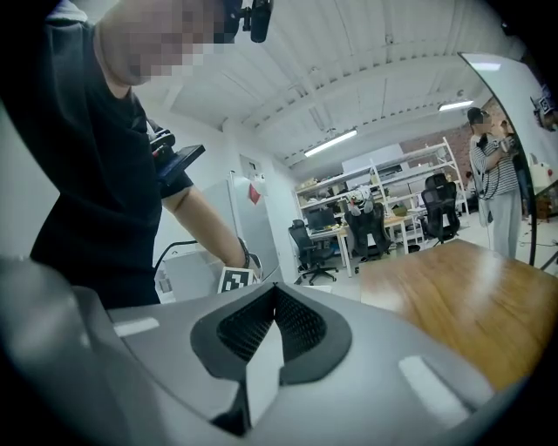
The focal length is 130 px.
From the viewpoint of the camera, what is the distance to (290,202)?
123.22 inches

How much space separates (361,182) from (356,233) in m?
2.31

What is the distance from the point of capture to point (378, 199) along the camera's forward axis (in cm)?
234.2

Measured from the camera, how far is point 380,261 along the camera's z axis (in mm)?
564

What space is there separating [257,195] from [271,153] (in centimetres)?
240.1

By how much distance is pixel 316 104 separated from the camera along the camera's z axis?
161.1cm

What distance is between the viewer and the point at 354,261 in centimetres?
234.3

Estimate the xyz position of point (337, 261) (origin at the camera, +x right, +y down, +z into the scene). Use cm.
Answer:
(126.1, 90.4, 255.6)

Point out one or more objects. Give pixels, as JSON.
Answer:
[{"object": "person", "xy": [493, 175]}]

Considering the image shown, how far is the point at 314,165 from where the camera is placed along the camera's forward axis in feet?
11.30

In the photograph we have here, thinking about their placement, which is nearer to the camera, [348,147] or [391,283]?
[391,283]

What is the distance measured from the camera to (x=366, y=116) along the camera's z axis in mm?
2117

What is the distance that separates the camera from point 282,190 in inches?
113.83

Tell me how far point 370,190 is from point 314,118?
74.88 inches

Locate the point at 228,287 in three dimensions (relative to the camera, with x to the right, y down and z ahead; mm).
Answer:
(-97, 136, 237)

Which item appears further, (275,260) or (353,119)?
(353,119)

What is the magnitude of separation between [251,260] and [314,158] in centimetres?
371.8

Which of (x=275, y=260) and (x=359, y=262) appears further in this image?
(x=359, y=262)
